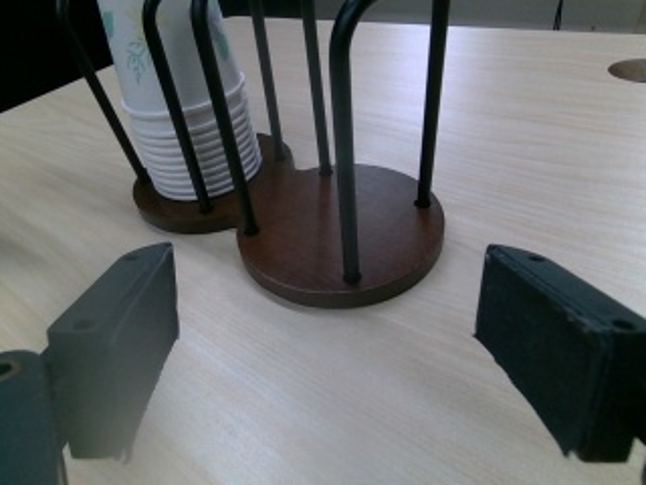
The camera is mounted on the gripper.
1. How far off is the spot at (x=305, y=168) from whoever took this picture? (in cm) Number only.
29.5
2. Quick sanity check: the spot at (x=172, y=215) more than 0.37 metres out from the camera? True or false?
False
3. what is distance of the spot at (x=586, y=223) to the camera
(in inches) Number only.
9.0
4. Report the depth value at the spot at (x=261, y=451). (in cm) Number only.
15.2
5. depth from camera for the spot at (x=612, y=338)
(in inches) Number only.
2.7
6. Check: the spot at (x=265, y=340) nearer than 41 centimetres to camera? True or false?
True
